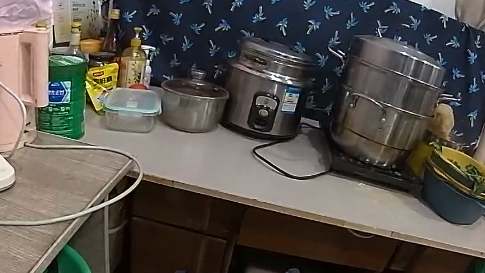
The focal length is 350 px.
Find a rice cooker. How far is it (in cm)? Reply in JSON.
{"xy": [270, 78], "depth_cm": 87.8}
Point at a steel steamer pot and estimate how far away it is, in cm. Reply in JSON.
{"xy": [389, 94], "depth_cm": 76.9}
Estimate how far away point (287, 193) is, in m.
0.733
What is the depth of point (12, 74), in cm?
50.9
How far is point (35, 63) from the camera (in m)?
0.528
